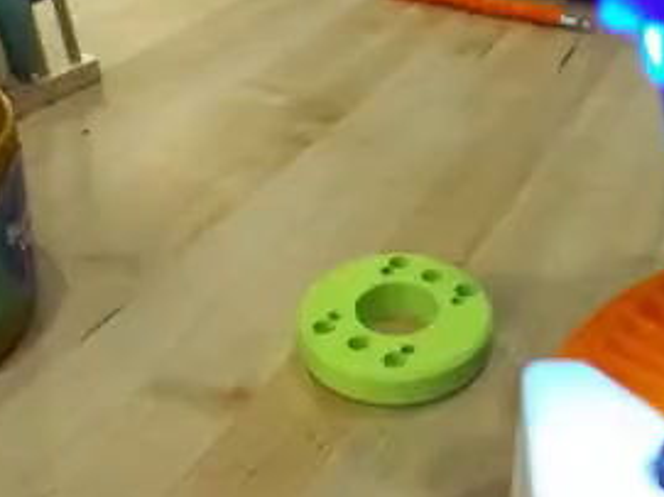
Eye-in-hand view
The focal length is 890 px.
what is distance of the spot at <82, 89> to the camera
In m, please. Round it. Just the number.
0.64
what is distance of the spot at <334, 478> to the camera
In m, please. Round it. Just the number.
0.36
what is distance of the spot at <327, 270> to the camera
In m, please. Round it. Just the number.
0.47
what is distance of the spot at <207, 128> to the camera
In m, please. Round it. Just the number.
0.59
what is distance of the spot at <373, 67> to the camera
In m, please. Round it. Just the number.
0.66
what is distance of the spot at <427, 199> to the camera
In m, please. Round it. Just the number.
0.52
